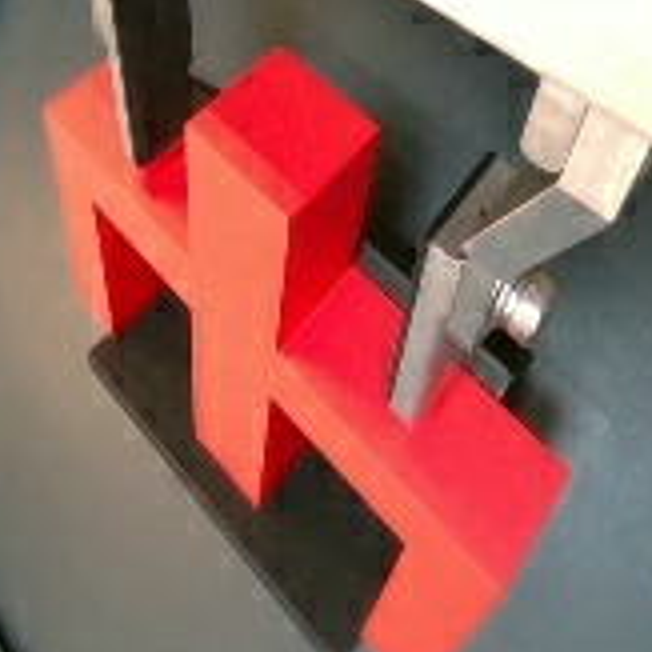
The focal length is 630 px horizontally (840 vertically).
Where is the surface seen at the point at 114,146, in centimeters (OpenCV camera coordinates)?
(-6.0, -3.8, 17.3)

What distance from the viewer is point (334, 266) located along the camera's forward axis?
0.506ft

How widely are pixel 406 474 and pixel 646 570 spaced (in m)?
0.09

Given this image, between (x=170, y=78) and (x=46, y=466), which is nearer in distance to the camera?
(x=170, y=78)

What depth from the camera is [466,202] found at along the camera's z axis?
121 mm

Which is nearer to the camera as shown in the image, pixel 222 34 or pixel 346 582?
pixel 346 582

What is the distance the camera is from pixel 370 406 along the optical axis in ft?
0.48

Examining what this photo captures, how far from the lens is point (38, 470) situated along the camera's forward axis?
0.930ft

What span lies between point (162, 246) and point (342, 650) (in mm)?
104

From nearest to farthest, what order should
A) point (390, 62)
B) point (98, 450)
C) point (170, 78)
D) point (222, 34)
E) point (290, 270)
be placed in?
point (290, 270) → point (170, 78) → point (390, 62) → point (222, 34) → point (98, 450)

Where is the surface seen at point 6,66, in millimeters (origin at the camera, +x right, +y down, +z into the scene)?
(-151, -93, 283)

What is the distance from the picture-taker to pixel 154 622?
0.26m

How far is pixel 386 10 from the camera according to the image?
0.698 ft

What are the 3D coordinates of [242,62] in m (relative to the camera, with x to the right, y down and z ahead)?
(-0.032, -0.074, 0.234)

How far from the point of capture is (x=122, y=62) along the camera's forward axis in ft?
0.47

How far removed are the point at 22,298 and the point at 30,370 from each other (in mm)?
26

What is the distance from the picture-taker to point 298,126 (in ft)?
0.45

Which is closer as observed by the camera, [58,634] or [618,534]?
[618,534]

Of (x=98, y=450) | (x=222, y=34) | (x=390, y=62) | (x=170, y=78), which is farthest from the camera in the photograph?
(x=98, y=450)

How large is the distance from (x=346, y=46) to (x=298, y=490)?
114 mm

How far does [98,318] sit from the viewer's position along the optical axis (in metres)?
0.23

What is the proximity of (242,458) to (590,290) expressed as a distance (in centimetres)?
10.9

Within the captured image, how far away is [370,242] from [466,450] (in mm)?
51
